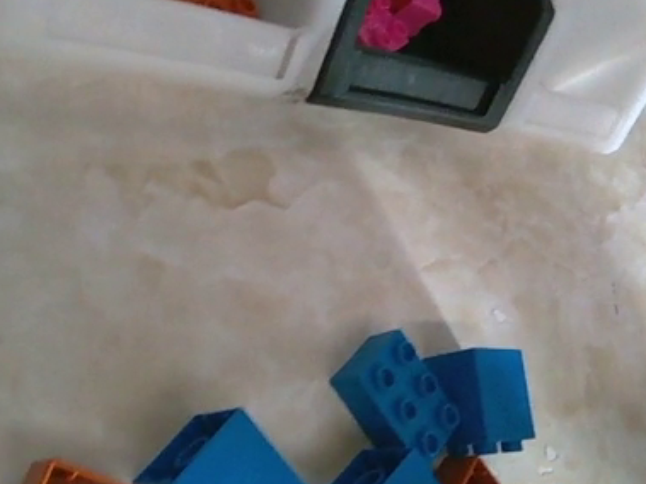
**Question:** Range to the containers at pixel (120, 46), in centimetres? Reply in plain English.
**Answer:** The containers at pixel (120, 46) sits about 21.9cm away.

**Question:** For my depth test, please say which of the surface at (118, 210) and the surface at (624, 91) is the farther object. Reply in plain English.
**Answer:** The surface at (624, 91), it's more distant.

